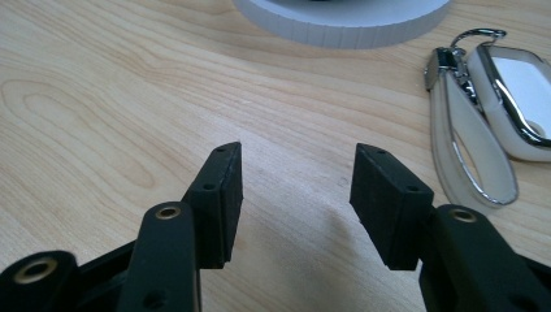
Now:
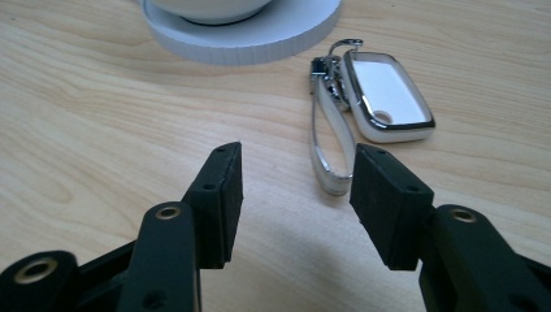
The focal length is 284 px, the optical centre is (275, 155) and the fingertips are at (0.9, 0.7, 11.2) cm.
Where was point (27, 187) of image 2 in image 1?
[106, 165]
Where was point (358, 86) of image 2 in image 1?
[499, 87]
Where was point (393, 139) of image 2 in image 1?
[546, 158]
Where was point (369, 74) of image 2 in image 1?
[509, 74]
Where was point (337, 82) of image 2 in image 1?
[469, 80]
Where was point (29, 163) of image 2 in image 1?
[107, 136]
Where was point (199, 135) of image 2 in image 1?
[297, 126]
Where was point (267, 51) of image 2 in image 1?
[375, 34]
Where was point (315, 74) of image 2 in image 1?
[442, 68]
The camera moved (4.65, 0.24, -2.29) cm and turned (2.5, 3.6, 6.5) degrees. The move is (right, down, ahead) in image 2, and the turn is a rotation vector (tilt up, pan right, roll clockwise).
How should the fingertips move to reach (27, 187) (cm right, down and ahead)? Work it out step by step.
Match in image 1: (106, 165)
Lens distortion: small
Corrected for the turn = (106, 165) rotated by (-2.5, -3.6, -6.5) degrees = (83, 199)
Parallax in x = 83 - 27 = 56 px
Pixels from centre = 83 - 275 = -192 px
Depth = (focal length · move right - pixels from centre · move ahead) / parallax = (284 · 4.65 - (-192) · (-2.29)) / 56 = (1320.6 - 439.68) / 56 = 880.92 / 56 = 15.7 cm
Right of the camera = (x - centre x) · depth / focal length = (27 - 275) · 15.7 / 284 = -13.7 cm
Down from the camera = (y - centre y) · depth / focal length = (187 - 155) · 15.7 / 284 = 1.8 cm
From the fingertips = (right, down, depth) - fingertips = (-13.7, 1.8, 15.7) - (0.9, 0.7, 11.2) = (-14.6, 1.1, 4.5) cm
Between the fingers? no
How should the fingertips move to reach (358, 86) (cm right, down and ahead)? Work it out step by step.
Match in image 1: (499, 87)
Lens distortion: small
Corrected for the turn = (499, 87) rotated by (-2.5, -3.6, -6.5) degrees = (461, 80)
Parallax in x = 461 - 358 = 103 px
Pixels from centre = 461 - 275 = 186 px
Depth = (focal length · move right - pixels from centre · move ahead) / parallax = (284 · 4.65 - 186 · (-2.29)) / 103 = (1320.6 - (-425.94)) / 103 = 1746.54 / 103 = 17.0 cm
Right of the camera = (x - centre x) · depth / focal length = (358 - 275) · 17.0 / 284 = 5.0 cm
Down from the camera = (y - centre y) · depth / focal length = (86 - 155) · 17.0 / 284 = -4.1 cm
From the fingertips = (right, down, depth) - fingertips = (5.0, -4.1, 17.0) - (0.9, 0.7, 11.2) = (4.1, -4.8, 5.8) cm
Between the fingers? no
